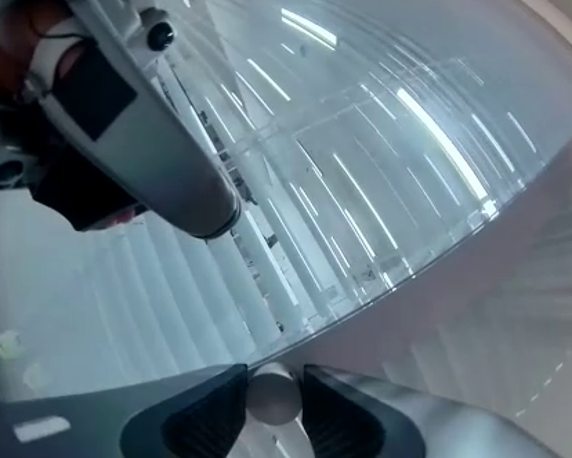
the point at <368, 371> vs the point at <387, 126> closest: point at <368, 371>
depth reading for the point at <401, 306> (mm): 112
the point at <156, 246> range from camera (mm): 172
the point at <402, 248> observed depth (mm): 151
